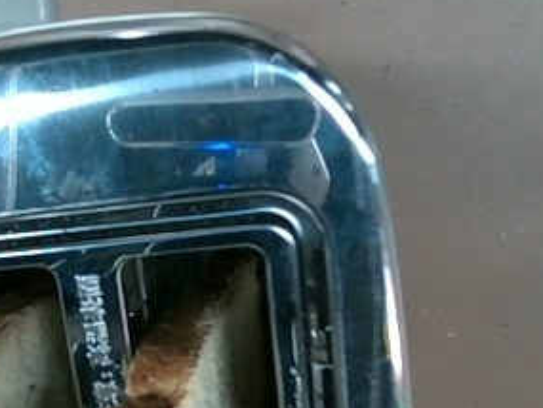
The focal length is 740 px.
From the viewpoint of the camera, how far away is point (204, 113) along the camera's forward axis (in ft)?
0.559

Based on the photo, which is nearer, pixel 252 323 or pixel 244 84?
pixel 244 84

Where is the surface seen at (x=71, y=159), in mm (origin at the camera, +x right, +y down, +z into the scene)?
(-47, -10, 170)

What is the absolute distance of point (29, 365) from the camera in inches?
7.27

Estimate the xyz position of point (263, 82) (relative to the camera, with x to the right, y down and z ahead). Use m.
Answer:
(-0.002, -0.027, 0.171)

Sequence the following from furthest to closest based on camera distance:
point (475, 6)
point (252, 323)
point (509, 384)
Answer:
point (509, 384)
point (475, 6)
point (252, 323)

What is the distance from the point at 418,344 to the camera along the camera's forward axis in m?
0.373

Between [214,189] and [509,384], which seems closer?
[214,189]

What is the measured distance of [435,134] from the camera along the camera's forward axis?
35.7cm

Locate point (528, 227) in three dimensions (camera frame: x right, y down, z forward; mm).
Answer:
(122, 12, 366)

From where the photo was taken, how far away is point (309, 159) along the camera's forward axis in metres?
0.174

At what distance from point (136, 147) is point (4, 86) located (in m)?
0.034

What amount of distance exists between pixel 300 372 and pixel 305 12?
207mm

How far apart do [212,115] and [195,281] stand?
0.049 metres

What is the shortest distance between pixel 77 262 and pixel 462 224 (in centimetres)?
23.4

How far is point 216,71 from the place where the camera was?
0.557 ft

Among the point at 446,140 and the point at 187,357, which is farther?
the point at 446,140

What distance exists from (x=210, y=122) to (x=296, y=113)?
20 mm

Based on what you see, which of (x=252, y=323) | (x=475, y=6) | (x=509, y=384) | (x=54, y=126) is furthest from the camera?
(x=509, y=384)

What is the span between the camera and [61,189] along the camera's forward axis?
171 millimetres

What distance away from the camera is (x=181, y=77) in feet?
0.556

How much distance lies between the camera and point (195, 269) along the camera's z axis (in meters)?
0.195

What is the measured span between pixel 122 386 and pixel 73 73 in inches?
3.04
